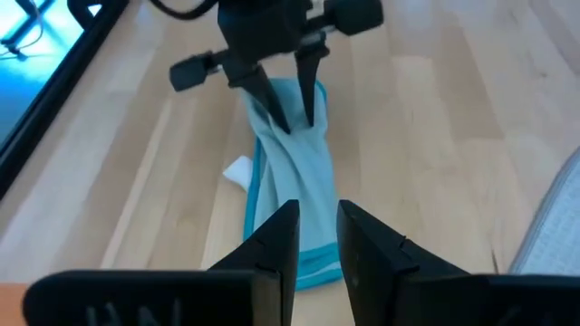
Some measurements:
tool tip to the blue towel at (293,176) along axis (centimetres) = 16.1
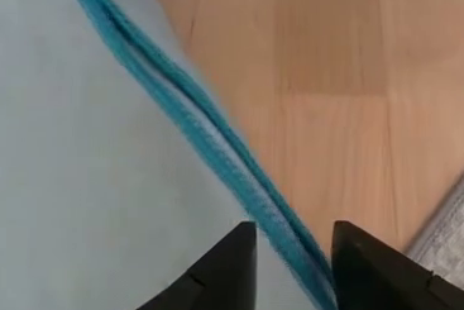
tool tip to the blue towel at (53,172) along axis (centimetres) = 5.7
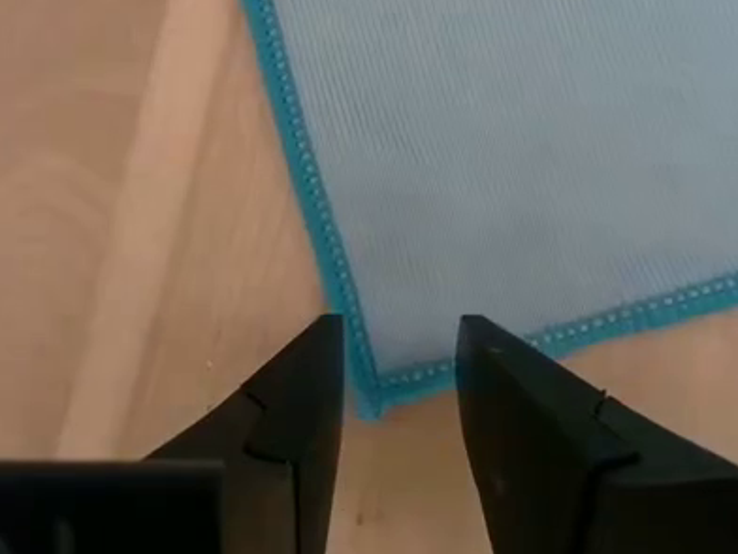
tool tip to the light teal-blue towel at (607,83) along axis (centimetres) = 3.0
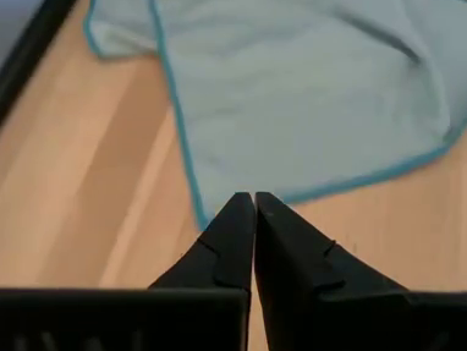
tool tip to the light teal-blue towel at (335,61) along axis (centimetres) = 24.7
